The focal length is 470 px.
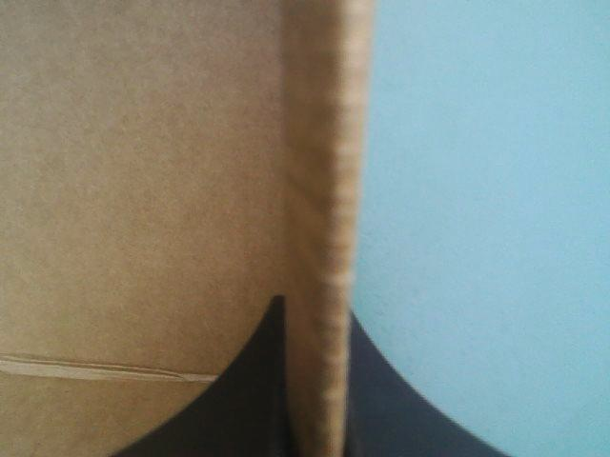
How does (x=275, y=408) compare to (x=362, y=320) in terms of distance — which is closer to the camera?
(x=275, y=408)

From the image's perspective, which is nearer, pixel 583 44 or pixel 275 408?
pixel 275 408

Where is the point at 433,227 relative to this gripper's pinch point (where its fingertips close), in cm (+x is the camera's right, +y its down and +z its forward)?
(10.3, -1.5, 25.9)

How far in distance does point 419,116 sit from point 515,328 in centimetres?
18.5

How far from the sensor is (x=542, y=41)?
0.410 metres

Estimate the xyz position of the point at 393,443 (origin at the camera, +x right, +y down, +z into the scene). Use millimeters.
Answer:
(12, 31, 62)

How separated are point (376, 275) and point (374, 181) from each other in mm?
78

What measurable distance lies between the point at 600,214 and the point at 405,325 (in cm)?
18.0

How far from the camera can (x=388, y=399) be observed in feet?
0.246

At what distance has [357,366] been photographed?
8.5 centimetres

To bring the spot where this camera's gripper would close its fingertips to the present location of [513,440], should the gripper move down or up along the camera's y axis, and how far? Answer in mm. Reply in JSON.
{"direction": "down", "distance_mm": 139}

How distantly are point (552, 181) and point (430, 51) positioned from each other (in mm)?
149

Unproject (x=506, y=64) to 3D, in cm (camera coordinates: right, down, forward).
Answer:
(17.4, -12.2, 40.7)

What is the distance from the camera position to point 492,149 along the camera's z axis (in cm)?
39.3

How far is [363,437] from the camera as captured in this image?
0.063 meters

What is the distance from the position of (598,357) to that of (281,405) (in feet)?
1.215

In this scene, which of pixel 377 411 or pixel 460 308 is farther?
pixel 460 308

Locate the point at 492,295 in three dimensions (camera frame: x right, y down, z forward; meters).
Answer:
(0.147, 0.070, 0.369)

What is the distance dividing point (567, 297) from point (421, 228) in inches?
4.78

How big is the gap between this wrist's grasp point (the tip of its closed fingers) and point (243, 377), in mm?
43

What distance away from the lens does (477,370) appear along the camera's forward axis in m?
0.358

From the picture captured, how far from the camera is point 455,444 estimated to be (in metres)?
0.062

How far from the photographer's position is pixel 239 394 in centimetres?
7.5

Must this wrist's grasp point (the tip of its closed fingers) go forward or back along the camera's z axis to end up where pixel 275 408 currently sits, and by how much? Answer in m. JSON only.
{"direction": "back", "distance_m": 0.051}

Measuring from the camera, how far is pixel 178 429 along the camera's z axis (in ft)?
0.212
